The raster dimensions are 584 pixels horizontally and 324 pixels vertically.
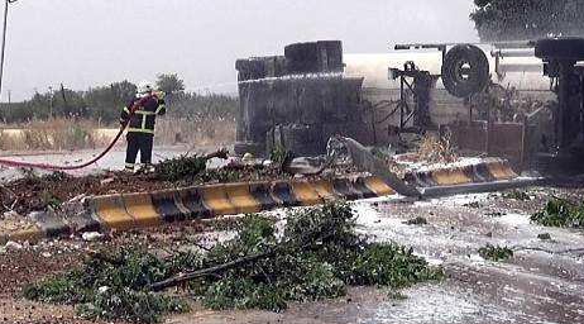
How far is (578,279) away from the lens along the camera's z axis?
725 centimetres

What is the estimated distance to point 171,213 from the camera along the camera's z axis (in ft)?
30.9

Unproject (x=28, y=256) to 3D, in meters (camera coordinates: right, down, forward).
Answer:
(-2.05, 0.73, 7.39)

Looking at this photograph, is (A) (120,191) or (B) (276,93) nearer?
(A) (120,191)

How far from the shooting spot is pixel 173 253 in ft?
23.7

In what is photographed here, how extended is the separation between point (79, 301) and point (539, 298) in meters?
3.09

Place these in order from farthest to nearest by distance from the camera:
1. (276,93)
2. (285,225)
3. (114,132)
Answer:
1. (114,132)
2. (276,93)
3. (285,225)

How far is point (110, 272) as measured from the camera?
20.4ft

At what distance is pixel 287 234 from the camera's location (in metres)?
7.61

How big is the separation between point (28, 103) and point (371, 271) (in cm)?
4475

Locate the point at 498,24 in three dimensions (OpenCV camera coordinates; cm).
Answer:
(817, -542, 3837)

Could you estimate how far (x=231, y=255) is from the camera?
6.81m

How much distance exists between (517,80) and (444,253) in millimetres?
9467

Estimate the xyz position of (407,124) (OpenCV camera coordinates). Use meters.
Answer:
(2.20, -0.71, 18.40)

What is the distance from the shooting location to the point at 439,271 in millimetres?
7171

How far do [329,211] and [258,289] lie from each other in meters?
1.47

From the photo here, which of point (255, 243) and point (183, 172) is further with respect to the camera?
point (183, 172)

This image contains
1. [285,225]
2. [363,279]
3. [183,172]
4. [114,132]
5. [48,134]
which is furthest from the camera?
[114,132]

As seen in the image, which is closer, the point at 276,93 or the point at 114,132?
the point at 276,93

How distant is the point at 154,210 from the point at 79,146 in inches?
538

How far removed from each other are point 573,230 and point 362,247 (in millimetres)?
3100

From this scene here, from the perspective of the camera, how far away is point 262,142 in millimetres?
17484

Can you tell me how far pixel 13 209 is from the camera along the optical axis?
8367mm
